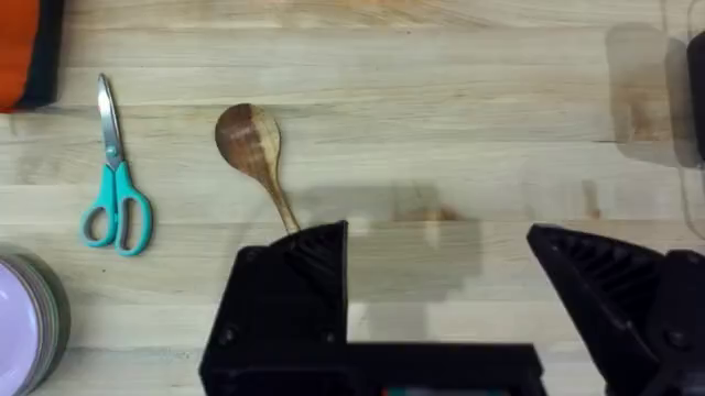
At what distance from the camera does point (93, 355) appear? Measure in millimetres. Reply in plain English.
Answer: The camera is separated from point (93, 355) by 447 mm.
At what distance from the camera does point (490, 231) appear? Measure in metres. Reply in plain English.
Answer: Looking through the camera, point (490, 231) is about 0.457 m away.
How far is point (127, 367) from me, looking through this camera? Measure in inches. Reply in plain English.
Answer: Looking through the camera, point (127, 367) is about 17.6 in away.
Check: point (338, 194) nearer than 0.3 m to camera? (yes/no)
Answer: no
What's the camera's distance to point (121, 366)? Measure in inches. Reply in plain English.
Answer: The camera is separated from point (121, 366) by 17.6 in.
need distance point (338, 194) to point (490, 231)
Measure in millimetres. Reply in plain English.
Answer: In the real scene, point (338, 194) and point (490, 231) are separated by 178 mm, point to point.
